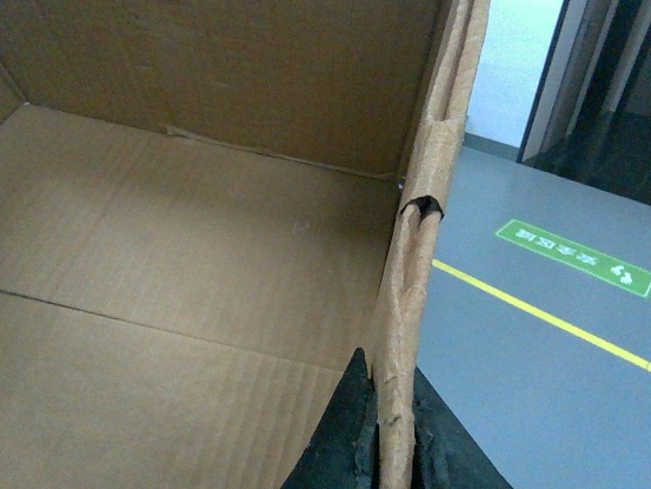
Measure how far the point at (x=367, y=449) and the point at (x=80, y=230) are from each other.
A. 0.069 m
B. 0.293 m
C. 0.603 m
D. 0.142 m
B
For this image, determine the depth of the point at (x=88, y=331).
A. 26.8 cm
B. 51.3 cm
A
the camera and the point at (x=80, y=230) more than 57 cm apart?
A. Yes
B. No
B
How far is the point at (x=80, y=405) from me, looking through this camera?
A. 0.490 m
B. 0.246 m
B
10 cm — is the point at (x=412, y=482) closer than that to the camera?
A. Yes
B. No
A
